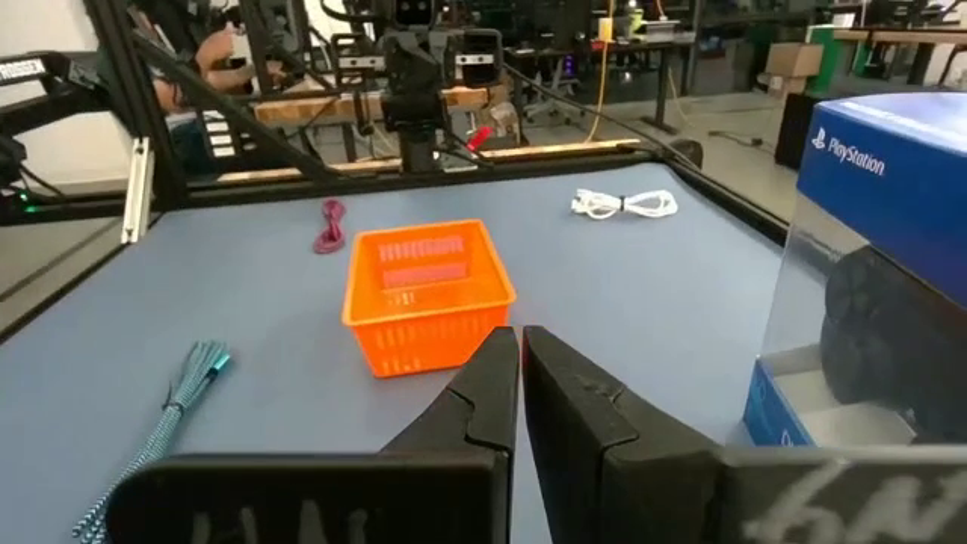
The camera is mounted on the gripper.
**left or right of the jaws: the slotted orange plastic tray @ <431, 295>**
Left

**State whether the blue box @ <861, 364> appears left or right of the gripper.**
Right

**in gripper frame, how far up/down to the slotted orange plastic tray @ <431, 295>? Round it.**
Down by 12 centimeters

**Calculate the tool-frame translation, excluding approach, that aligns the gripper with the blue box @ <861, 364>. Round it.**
Right by 14 centimeters and down by 5 centimeters

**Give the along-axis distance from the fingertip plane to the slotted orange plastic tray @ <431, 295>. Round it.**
30 centimeters

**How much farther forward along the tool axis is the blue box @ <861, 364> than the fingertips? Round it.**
7 centimeters

